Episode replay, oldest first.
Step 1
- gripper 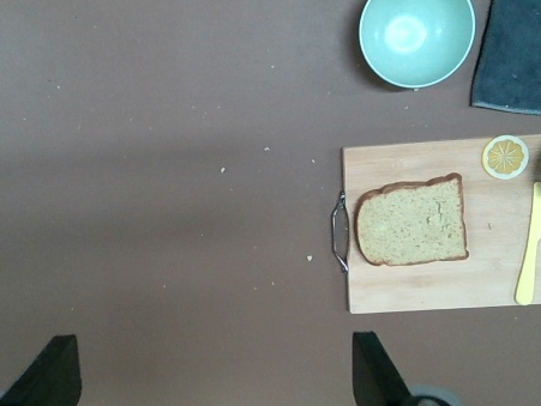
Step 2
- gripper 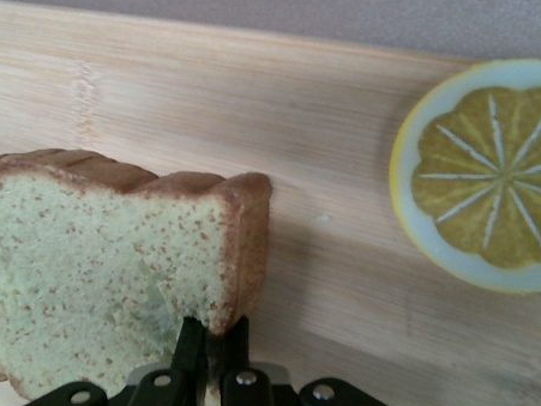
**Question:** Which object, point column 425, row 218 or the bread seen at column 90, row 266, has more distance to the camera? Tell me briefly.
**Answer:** The bread seen at column 90, row 266 is further away.

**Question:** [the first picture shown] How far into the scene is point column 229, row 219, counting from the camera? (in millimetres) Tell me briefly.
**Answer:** That's 646 mm.

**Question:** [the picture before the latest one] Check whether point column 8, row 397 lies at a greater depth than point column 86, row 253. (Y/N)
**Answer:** N

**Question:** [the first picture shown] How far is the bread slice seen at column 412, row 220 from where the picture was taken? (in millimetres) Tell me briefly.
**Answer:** The depth is 633 mm.

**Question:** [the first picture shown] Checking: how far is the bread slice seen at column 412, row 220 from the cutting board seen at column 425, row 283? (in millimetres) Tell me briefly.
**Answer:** It's about 92 mm.

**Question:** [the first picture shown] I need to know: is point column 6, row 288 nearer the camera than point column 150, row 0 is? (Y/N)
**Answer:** N

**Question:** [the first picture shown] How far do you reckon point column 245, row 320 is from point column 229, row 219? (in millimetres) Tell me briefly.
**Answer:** Looks like 153 mm.

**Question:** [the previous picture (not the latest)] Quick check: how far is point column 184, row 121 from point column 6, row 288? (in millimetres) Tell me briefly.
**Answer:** Around 368 mm.

